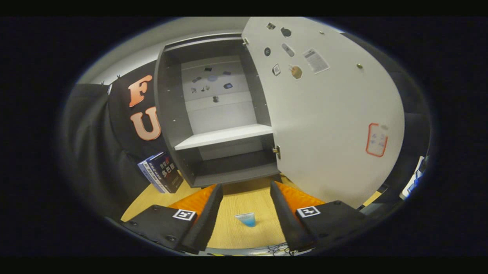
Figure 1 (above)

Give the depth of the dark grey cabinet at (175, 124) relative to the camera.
46.4 cm

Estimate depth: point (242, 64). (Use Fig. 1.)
62.5 cm

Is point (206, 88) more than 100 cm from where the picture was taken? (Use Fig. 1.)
no

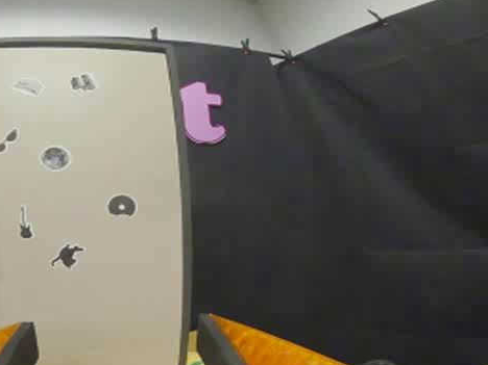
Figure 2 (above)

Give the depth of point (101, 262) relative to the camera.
45.7 cm

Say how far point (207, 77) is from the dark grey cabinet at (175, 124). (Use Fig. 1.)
38.1 cm

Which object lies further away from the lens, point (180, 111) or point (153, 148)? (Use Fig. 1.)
point (153, 148)

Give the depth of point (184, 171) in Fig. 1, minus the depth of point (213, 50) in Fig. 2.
-92.6 cm

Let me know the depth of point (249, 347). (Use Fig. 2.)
11.7 cm

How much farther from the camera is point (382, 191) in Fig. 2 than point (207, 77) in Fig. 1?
55.4 cm

